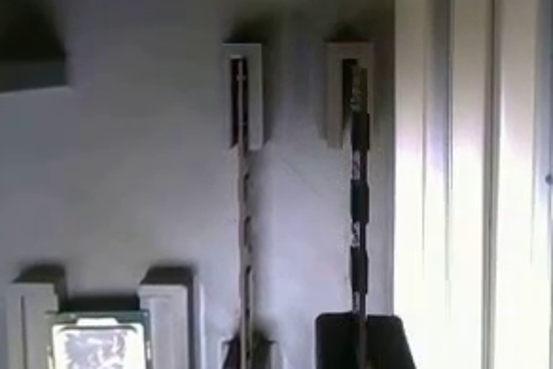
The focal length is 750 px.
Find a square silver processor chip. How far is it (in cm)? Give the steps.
Position in the image: (99, 349)
Opposite edges: (52, 362), (146, 362)
Span in pixels = 146 - 52 = 94 px
Actual span ≈ 3.4 cm
Distance = focal length · actual span / span in pixels = 750 · 3.4 / 94 = 27.1 cm
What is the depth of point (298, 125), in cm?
26.2
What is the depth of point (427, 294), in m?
0.271
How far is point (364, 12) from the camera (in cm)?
26.0
